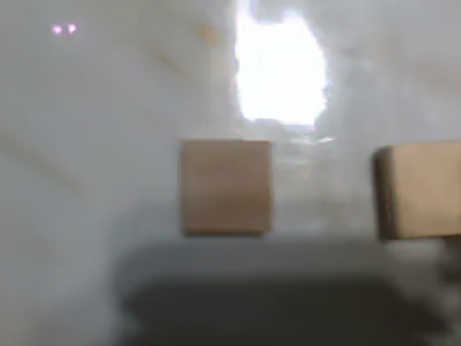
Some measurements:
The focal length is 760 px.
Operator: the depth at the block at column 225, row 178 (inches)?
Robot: 9.4 in
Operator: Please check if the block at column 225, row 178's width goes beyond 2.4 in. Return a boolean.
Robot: false
